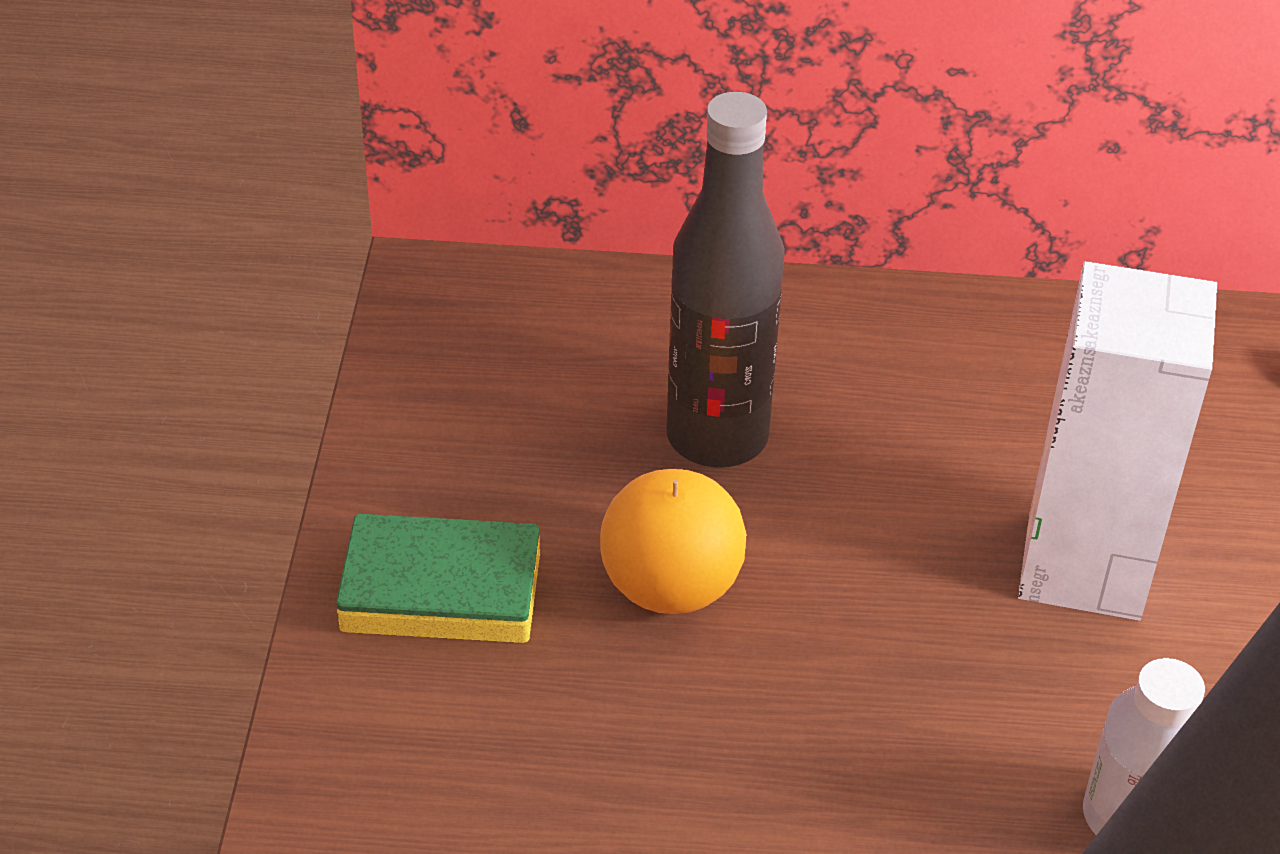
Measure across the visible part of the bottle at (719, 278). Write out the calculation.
Physical size ≈ 5.8 cm
Edge pixels: (672, 276), (781, 282)
Apparent size = √((781 - 672)² + (282 - 276)²) = 109 px
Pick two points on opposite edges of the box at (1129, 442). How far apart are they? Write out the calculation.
Physical size ≈ 6.9 cm
Edge pixels: (1048, 425), (1187, 455)
Apparent size = √((1187 - 1048)² + (455 - 425)²) = 142 px
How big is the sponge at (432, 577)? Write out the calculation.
Physical size ≈ 10.3 cm
Edge pixels: (342, 572), (535, 583)
Apparent size = √((535 - 342)² + (583 - 572)²) = 193 px
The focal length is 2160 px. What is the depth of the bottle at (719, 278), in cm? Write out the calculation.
Depth = focal length · physical size / apparent size = 2160 · 5.8 / 109 = 114.9 cm
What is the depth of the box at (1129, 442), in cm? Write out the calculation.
Depth = focal length · physical size / apparent size = 2160 · 6.9 / 142 = 105.0 cm
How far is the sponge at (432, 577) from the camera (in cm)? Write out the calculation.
Depth = focal length · physical size / apparent size = 2160 · 10.3 / 193 = 115.3 cm
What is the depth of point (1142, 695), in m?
1.001
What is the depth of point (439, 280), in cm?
134.8
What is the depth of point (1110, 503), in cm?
110.7
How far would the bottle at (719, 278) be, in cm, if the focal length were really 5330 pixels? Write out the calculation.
Depth = focal length · physical size / apparent size = 5330 · 5.8 / 109 = 283.6 cm
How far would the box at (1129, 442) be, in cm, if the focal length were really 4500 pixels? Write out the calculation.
Depth = focal length · physical size / apparent size = 4500 · 6.9 / 142 = 218.7 cm
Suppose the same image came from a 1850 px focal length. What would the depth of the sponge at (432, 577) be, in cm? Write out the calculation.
Depth = focal length · physical size / apparent size = 1850 · 10.3 / 193 = 98.7 cm
